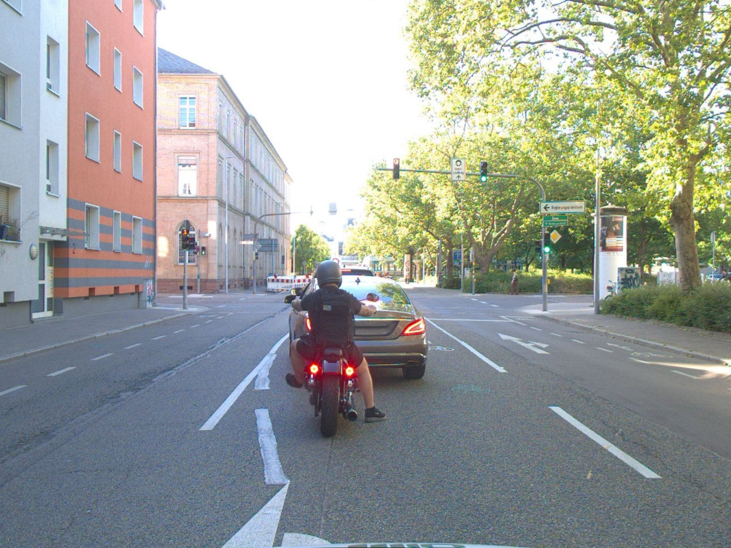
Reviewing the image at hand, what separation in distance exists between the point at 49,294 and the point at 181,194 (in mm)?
27618

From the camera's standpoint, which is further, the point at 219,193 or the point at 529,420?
the point at 219,193

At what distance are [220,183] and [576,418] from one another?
4485 centimetres

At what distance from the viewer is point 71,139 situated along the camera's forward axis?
22.0 m

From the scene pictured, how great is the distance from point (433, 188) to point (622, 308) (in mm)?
34190

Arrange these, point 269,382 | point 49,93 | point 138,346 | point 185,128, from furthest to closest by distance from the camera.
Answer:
point 185,128 → point 49,93 → point 138,346 → point 269,382

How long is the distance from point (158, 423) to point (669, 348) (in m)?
12.3

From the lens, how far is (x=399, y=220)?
78211mm

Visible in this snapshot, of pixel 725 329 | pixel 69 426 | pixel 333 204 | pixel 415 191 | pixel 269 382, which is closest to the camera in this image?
pixel 69 426

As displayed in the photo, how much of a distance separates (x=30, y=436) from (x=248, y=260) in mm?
53865

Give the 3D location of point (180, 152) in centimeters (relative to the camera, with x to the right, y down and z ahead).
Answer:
(-1204, -755, 4802)

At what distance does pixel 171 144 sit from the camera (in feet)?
158

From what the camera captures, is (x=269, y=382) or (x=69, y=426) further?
(x=269, y=382)

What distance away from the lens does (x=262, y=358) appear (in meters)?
13.3

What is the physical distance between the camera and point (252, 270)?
62678mm

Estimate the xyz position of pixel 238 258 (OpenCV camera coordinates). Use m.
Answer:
(-9.87, -1.18, 57.47)

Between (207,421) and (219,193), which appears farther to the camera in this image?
(219,193)

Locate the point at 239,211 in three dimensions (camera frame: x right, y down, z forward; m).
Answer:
(-9.76, -4.59, 57.14)

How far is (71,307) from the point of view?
22461 mm

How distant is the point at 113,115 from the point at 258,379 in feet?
59.7

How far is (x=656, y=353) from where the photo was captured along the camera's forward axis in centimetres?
1506

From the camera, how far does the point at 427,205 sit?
69.7 m

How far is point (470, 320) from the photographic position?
23.8m
